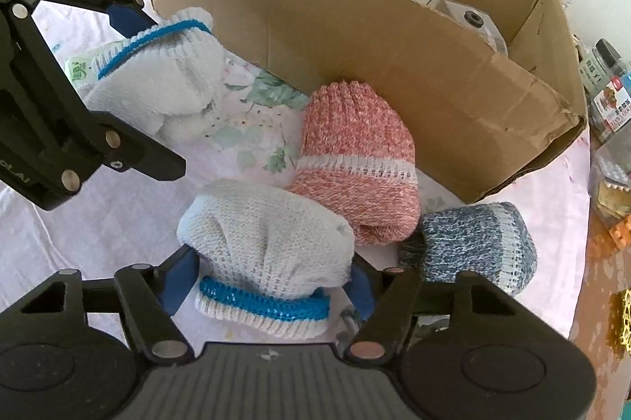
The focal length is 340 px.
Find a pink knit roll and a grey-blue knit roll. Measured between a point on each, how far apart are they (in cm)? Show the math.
Pink knit roll: pixel (357, 167), depth ≈ 15.8 cm
Grey-blue knit roll: pixel (487, 239), depth ≈ 14.1 cm
Difference across the image ≈ 7.6 cm
Depth difference = 15.8 − 14.1 = 1.7 cm
Straight-line distance = √(difference across the image² + depth difference²) = √(7.6² + 1.7²) = 7.8 cm
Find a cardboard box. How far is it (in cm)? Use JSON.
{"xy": [289, 5], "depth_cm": 16.1}
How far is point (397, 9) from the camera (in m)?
0.125
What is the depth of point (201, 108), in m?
0.151
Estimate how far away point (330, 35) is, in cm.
16.2
